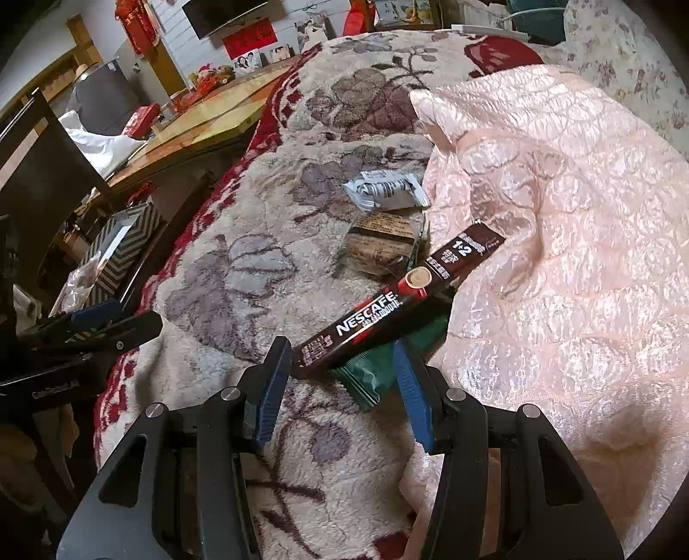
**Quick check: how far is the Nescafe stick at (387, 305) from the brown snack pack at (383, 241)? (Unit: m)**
0.056 m.

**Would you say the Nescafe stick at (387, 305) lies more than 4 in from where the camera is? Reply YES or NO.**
YES.

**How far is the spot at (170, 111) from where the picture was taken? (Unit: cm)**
110.5 cm.

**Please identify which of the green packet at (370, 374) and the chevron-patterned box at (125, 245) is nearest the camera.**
The green packet.

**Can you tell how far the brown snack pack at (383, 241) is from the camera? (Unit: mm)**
180 mm.

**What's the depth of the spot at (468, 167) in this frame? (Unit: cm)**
14.1 cm.

